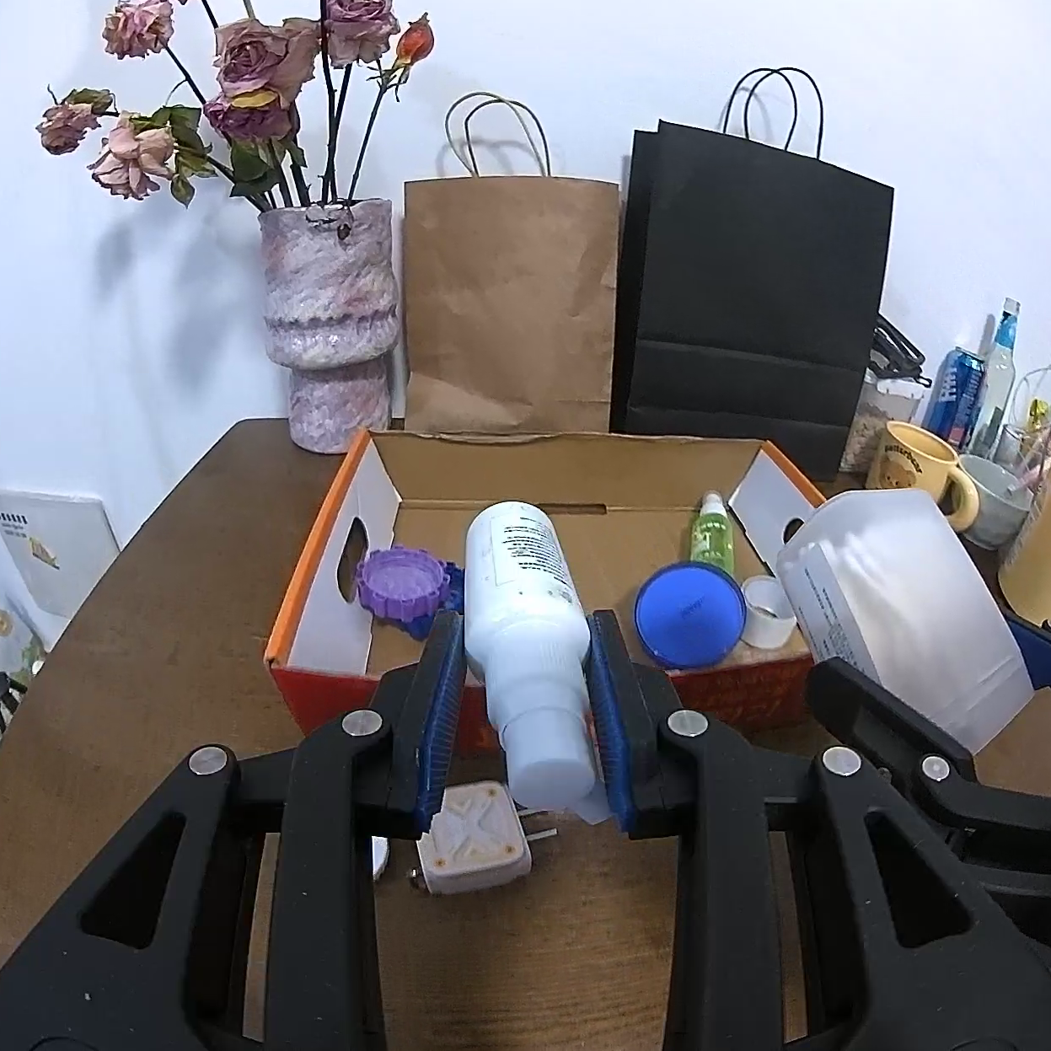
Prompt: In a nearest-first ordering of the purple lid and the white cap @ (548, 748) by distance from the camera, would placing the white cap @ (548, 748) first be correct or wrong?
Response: correct

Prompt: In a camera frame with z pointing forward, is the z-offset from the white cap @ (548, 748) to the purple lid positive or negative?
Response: positive

